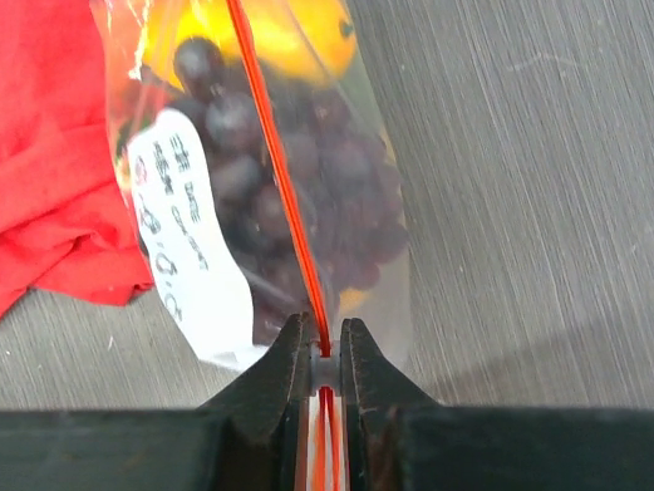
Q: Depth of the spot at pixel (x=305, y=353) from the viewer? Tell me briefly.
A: About 0.113 m from the camera.
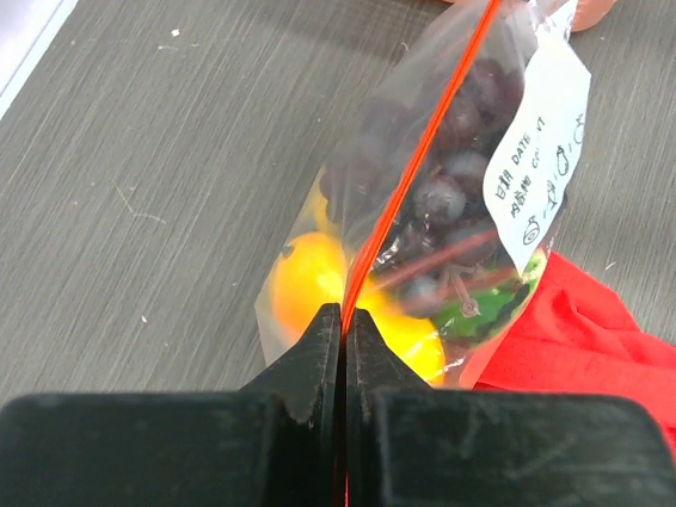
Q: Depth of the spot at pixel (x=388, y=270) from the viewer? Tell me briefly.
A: About 0.183 m from the camera.
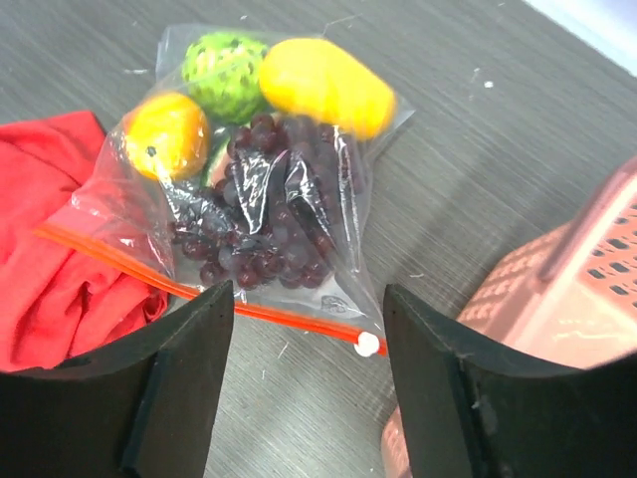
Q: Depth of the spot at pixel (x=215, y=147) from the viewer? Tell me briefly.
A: About 0.285 m from the camera.
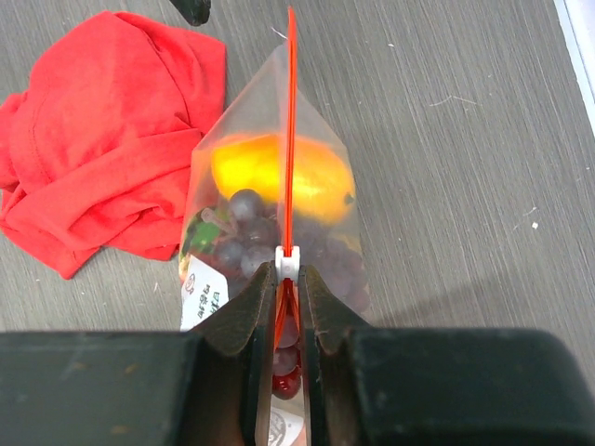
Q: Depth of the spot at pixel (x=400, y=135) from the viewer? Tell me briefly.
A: About 0.401 m from the camera.
